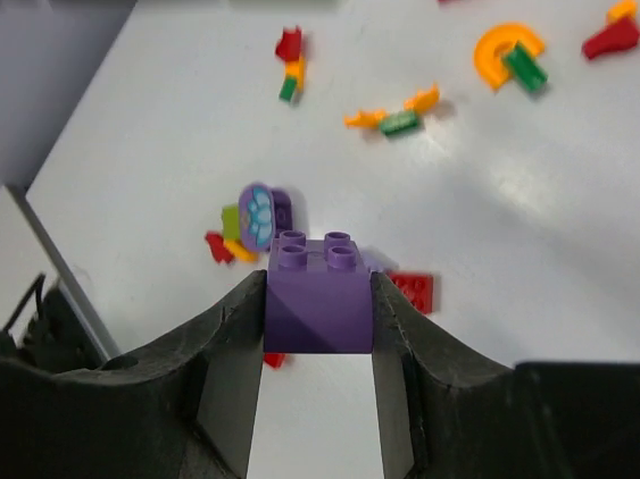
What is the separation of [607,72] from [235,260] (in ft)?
1.151

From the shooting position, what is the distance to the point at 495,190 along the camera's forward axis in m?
0.336

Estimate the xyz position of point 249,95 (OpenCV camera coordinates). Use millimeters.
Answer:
(-72, -147, 455)

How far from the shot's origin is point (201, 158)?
1.575ft

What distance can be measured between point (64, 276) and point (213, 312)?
0.543m

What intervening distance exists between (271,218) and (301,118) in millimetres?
104

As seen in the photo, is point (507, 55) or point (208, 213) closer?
point (507, 55)

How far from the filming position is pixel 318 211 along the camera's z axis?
0.407m

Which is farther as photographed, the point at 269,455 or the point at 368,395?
the point at 269,455

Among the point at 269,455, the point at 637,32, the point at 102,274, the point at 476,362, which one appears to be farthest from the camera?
the point at 102,274

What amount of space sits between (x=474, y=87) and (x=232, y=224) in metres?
0.240

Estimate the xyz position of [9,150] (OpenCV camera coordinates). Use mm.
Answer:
(-430, -124, 623)

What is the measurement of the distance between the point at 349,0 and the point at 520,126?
201mm

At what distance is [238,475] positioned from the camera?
0.336ft

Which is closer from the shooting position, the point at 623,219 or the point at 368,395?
the point at 623,219

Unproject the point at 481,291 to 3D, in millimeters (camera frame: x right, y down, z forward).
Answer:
(123, 39, 336)

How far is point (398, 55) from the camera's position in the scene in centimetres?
38.0

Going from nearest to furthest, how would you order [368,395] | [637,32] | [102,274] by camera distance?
1. [637,32]
2. [368,395]
3. [102,274]

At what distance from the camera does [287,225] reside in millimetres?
411

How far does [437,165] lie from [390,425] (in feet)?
0.977

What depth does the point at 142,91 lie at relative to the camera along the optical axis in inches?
20.99

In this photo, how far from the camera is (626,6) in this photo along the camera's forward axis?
0.945 feet

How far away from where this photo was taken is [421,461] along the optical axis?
6.5 cm
